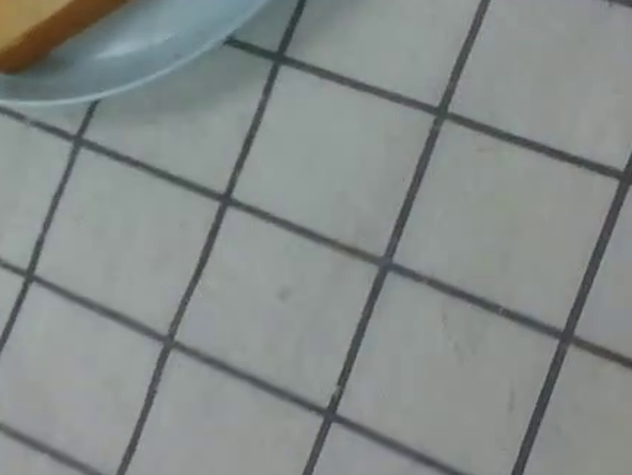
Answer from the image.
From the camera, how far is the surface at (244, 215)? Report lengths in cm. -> Roughly 35.0 centimetres
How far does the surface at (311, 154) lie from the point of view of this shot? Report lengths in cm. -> Roughly 34.6 centimetres
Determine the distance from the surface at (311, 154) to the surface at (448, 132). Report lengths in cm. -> Roughly 3.7 centimetres
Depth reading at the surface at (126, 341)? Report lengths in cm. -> Roughly 35.8 centimetres
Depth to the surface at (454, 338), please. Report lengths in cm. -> Roughly 32.9 centimetres
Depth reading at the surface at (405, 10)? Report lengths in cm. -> Roughly 34.3 centimetres
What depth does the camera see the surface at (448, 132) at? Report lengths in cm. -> Roughly 33.5 centimetres
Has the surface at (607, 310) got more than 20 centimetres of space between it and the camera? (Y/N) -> Y
